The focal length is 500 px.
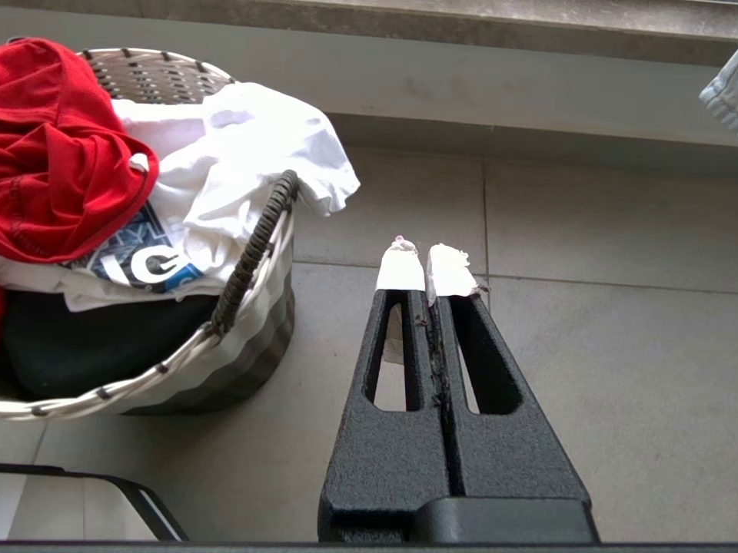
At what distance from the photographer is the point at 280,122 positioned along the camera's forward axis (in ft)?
1.452

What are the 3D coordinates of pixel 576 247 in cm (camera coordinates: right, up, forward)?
(33.7, 4.7, 80.5)

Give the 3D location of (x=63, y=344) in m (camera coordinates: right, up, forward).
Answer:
(-0.241, -0.054, 0.402)

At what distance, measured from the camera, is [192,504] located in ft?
2.134

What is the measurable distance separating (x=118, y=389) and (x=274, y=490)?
1.180 ft

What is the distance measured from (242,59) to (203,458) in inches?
22.21

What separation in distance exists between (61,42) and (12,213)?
0.475 m

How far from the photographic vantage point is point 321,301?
2.532ft

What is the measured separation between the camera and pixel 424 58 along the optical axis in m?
0.709

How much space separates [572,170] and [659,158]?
14.4 centimetres

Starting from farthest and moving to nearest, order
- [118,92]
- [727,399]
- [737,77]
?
[727,399] → [118,92] → [737,77]

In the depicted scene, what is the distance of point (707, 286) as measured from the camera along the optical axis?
30.78 inches

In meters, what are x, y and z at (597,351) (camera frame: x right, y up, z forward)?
(0.339, -0.111, 0.735)

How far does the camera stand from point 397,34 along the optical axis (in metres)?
0.666

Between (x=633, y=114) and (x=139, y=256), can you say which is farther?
(x=633, y=114)

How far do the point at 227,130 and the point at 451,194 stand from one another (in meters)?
0.475

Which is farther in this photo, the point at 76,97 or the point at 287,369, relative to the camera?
the point at 287,369

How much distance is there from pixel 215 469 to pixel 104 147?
17.32 inches

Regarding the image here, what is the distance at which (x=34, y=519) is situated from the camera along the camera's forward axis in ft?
1.334

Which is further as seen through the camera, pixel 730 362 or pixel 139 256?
pixel 730 362

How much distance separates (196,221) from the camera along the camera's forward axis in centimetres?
41.0

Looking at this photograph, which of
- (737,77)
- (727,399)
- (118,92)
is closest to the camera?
(737,77)

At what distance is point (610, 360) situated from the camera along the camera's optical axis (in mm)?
730
